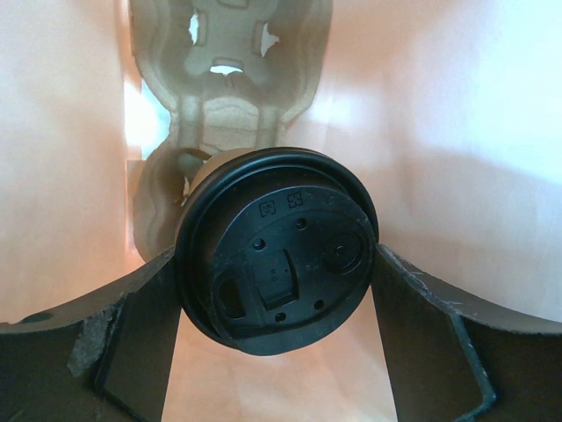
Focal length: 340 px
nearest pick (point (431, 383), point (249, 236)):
point (431, 383)
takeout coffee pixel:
(277, 251)
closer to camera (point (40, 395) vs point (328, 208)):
point (40, 395)
